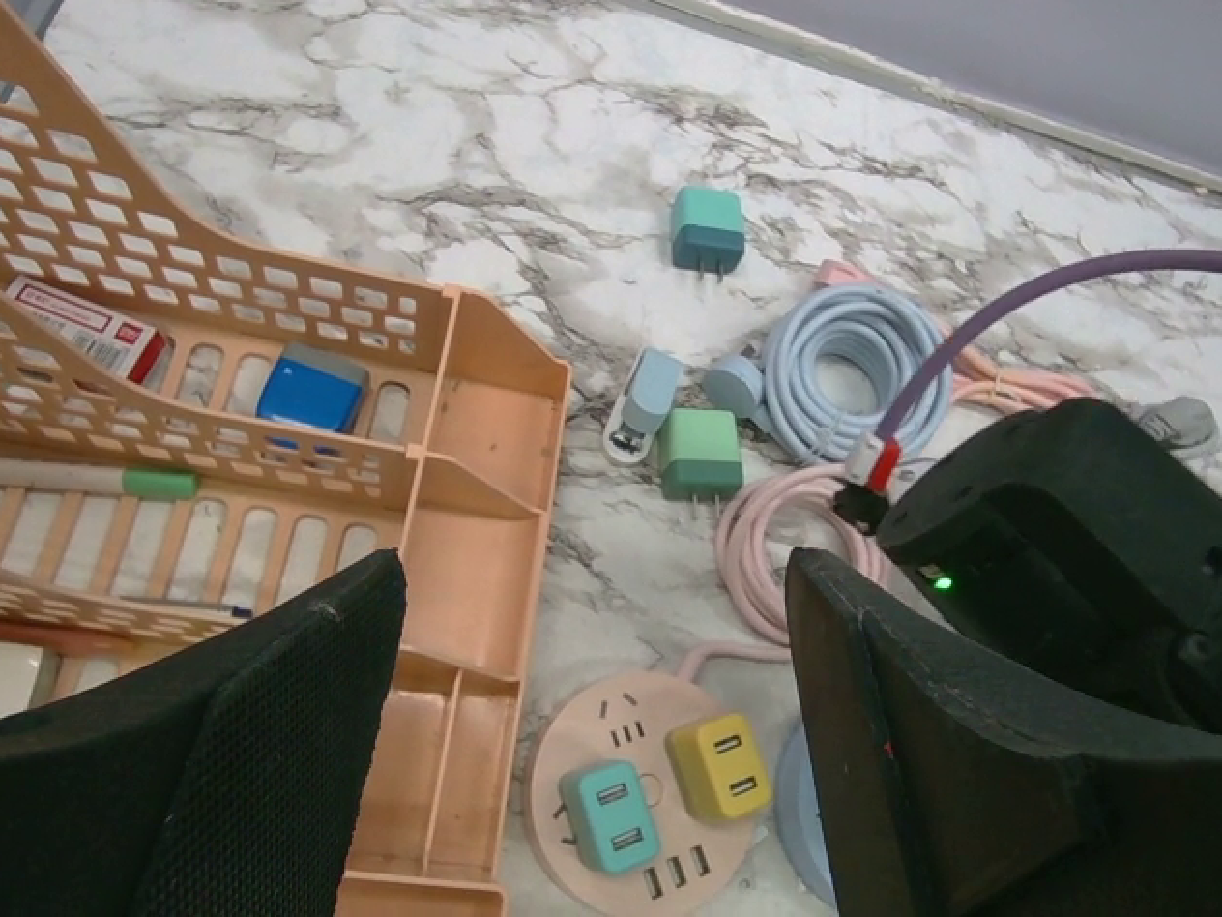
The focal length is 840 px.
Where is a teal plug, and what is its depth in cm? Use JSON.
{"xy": [608, 815], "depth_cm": 33.0}
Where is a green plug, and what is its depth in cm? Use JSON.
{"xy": [698, 443], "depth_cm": 45.5}
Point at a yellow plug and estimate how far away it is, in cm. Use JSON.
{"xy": [722, 776], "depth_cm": 34.7}
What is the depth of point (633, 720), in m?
0.391
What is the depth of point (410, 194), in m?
0.496
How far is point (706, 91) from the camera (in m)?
0.588
